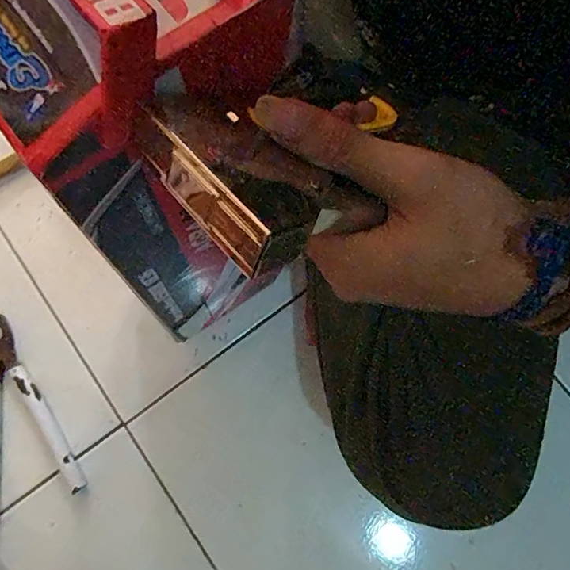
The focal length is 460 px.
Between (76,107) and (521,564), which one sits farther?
(521,564)

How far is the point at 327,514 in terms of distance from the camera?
0.47 m

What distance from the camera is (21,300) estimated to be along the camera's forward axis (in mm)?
529

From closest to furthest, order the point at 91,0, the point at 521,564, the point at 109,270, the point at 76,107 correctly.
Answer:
1. the point at 91,0
2. the point at 76,107
3. the point at 521,564
4. the point at 109,270

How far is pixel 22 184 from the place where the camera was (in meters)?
0.57

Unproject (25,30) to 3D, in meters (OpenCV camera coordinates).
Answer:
(-0.105, -0.103, 0.189)

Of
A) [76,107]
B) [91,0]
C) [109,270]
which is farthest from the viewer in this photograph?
[109,270]

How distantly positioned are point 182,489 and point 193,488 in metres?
0.01

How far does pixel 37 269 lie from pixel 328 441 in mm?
387

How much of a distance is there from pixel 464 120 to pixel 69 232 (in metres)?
0.47

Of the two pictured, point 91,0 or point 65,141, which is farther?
point 65,141

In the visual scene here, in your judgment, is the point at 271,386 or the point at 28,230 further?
the point at 28,230

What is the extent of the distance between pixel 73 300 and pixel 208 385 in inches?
7.42

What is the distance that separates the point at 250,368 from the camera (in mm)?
508

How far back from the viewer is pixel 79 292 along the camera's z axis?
1.762 ft

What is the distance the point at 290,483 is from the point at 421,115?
0.42 meters

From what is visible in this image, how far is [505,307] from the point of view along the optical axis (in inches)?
7.63

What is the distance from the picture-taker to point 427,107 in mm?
513

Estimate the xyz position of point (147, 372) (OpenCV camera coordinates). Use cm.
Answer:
(-15.4, 9.8, 51.1)

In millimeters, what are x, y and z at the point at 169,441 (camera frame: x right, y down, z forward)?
(-124, 168, 489)

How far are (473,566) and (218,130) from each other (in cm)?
48.2

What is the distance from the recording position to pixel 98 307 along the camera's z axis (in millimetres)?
533

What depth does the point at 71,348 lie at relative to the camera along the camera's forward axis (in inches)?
20.42
